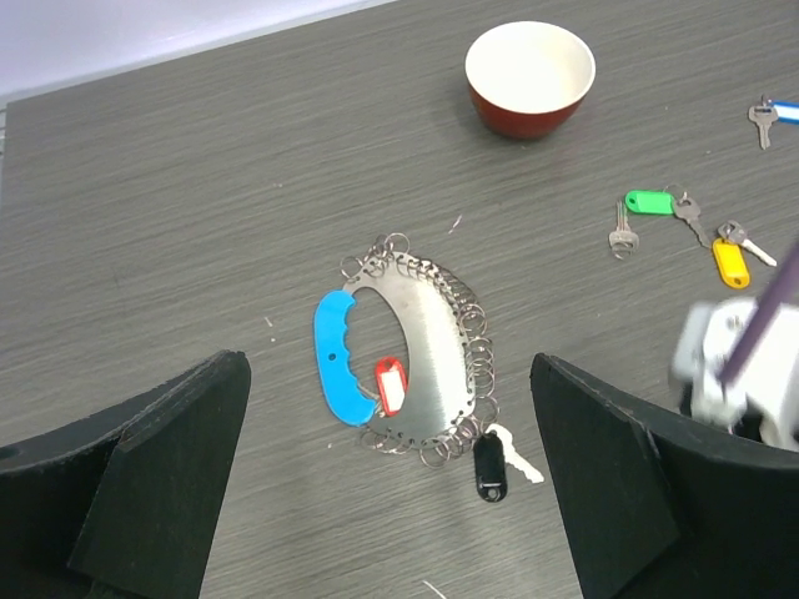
- If the gripper drifted off the yellow-tagged key at pixel (x=733, y=271) and ended up over the black-tagged key at pixel (x=490, y=456), which way did it drift, left or right?
- Left
- If paper is unrolled rightward across the image from beyond both, which of the green-tagged key at pixel (x=642, y=202) or the black-tagged key at pixel (x=490, y=456) vanishes under it second?
- The green-tagged key
- Panning which way, left or right, would be a mistake if you want the green-tagged key at pixel (x=642, y=202) centred in the shot?
- Left
- Trimming the image upward from its lower edge, which of the yellow-tagged key at pixel (x=733, y=271) or the black-tagged key at pixel (x=490, y=456) is the first to be trimmed off?
- The black-tagged key
- With only rightward moves allowed in the camera's view, which of the yellow-tagged key at pixel (x=733, y=271) or the red-tagged key at pixel (x=390, y=373) should be moved to close the gap between them?
- The red-tagged key
- If paint floods the photo upward from the bottom, does the green-tagged key at pixel (x=642, y=202) stay clear of it longer than the black-tagged key at pixel (x=490, y=456)?
- Yes
